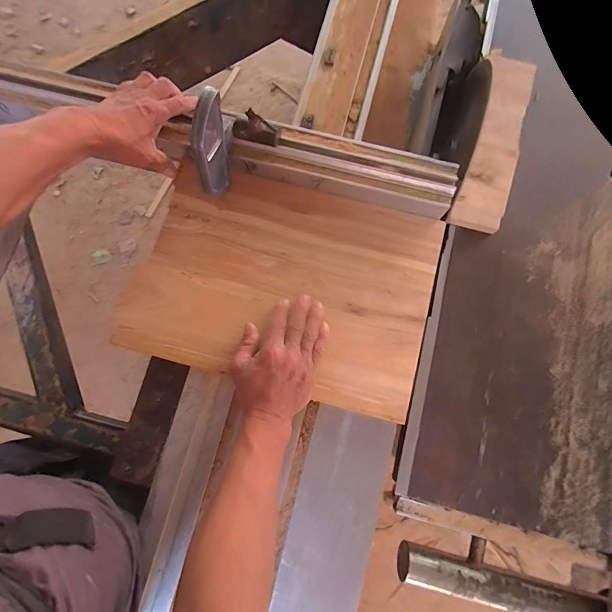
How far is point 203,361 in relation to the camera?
1.496 ft

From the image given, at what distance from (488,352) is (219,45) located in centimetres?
124.4

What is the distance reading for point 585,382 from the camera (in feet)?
1.538

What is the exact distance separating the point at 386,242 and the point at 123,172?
1.511m

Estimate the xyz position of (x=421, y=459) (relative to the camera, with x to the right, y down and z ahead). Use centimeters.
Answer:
(15.8, 21.0, 45.3)

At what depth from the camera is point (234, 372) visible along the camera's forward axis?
0.412 metres

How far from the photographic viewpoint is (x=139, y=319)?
1.541 feet

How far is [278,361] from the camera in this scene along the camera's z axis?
401mm

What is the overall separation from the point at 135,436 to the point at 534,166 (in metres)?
0.736

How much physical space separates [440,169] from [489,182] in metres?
0.100

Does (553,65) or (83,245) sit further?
(83,245)

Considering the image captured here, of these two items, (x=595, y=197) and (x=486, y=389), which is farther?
(x=595, y=197)

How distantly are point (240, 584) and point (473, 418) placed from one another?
1.150ft

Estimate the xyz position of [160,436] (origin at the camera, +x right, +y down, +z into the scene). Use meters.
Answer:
(-0.202, 0.180, 0.458)

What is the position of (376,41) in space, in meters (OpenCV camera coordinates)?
(0.139, -0.517, 0.647)

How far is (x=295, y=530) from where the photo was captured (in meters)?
0.440

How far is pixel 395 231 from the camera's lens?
1.602 feet

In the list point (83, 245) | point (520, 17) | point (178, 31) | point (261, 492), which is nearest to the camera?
point (261, 492)

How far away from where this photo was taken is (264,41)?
1.165 metres

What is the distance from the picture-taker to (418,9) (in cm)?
82.8

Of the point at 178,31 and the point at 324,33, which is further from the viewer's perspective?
the point at 178,31

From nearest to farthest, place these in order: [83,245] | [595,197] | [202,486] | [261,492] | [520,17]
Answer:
[261,492] → [202,486] → [595,197] → [520,17] → [83,245]

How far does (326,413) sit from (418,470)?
0.479ft
